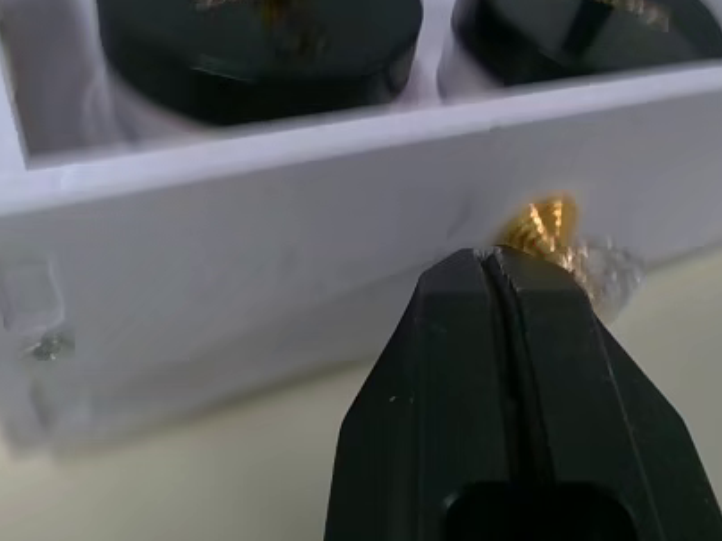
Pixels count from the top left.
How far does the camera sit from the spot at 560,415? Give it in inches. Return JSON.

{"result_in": 2.5}

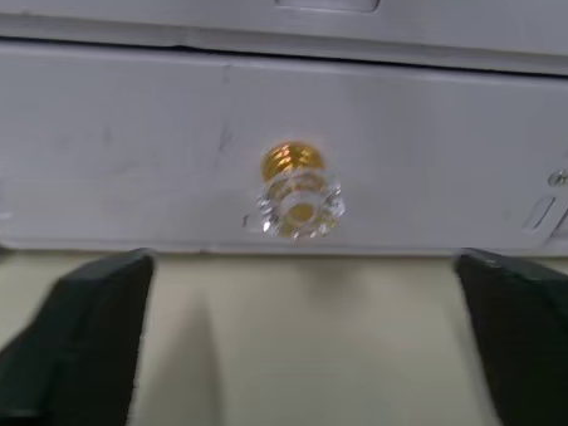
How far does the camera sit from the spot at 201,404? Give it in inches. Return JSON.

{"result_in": 4.0}

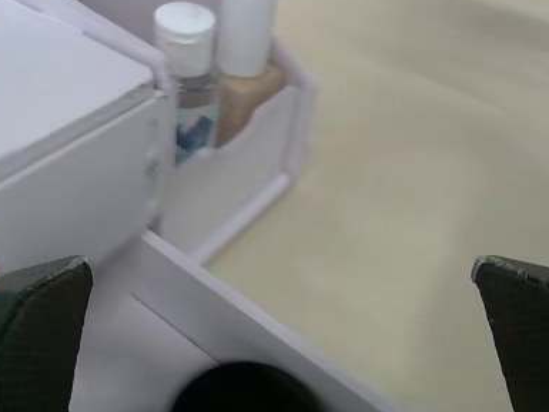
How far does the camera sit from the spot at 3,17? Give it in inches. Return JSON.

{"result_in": 7.3}

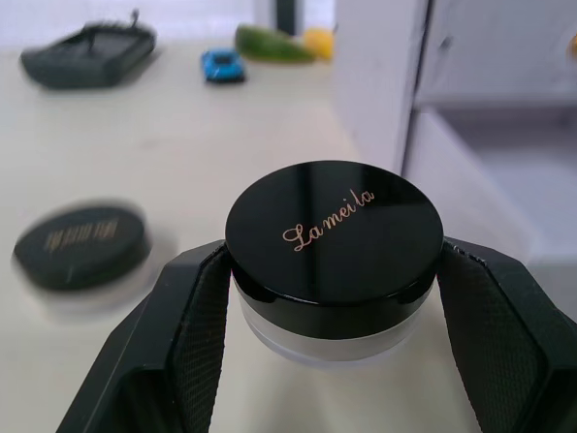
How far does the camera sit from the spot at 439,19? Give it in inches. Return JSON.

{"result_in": 6.3}

